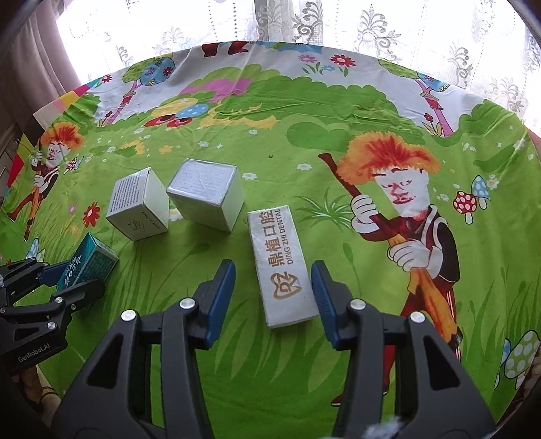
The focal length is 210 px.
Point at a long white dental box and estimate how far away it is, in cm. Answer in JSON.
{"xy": [281, 266], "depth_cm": 12.3}
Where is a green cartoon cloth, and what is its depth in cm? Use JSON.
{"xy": [304, 111], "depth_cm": 23.8}
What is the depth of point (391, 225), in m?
0.152
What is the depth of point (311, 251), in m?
0.145
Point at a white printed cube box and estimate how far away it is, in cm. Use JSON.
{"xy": [138, 209], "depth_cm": 12.7}
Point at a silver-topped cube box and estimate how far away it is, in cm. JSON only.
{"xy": [207, 194], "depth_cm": 12.6}
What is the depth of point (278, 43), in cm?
30.3
